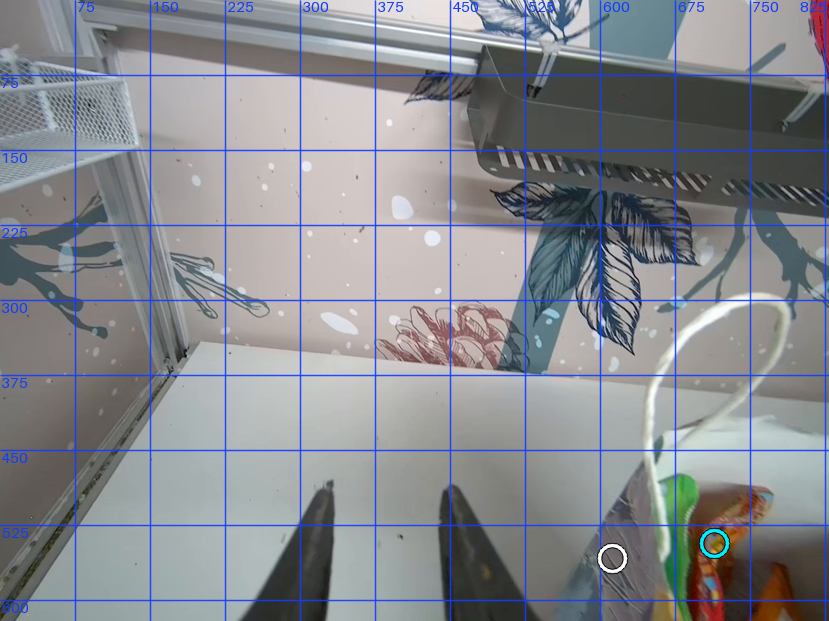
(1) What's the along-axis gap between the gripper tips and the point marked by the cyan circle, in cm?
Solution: 5.6 cm
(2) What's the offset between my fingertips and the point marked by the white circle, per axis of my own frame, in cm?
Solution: right by 10.8 cm; down by 9.0 cm; forward by 3.5 cm
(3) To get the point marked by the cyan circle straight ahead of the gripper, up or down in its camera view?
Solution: down
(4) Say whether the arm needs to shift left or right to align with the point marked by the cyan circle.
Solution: right
